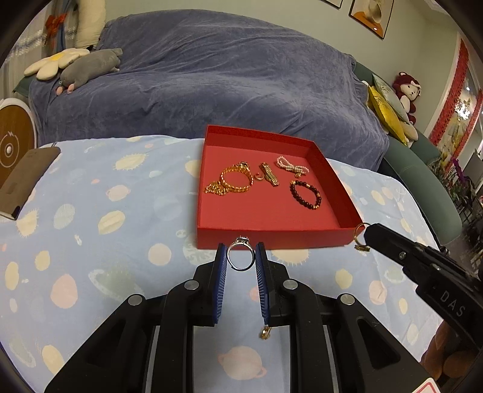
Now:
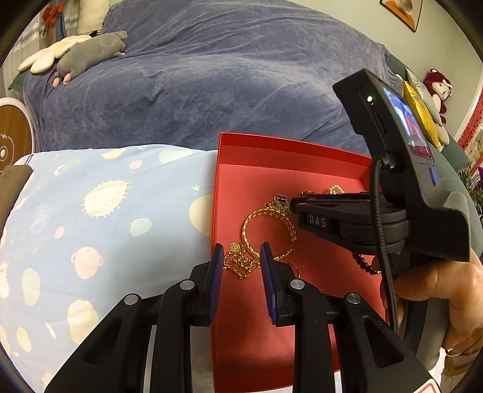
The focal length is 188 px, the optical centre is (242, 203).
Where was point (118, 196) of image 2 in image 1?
[140, 160]
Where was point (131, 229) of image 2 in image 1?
[149, 175]
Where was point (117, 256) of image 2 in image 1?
[141, 187]
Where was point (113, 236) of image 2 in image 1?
[138, 179]
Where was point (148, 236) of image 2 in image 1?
[161, 177]
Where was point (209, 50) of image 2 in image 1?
[193, 68]
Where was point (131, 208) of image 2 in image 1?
[149, 166]
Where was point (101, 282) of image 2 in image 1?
[129, 201]
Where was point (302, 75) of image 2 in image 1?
[269, 88]
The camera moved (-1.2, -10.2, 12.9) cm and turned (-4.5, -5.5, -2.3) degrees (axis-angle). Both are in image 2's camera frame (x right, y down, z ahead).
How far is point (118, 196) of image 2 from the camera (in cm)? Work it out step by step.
In image 1: (140, 160)
Lens distortion: too large to triangulate
Estimated depth ≈ 18.2 cm
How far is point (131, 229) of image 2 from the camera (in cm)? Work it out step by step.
In image 1: (149, 175)
Lens distortion: too large to triangulate
Estimated depth ≈ 16.4 cm
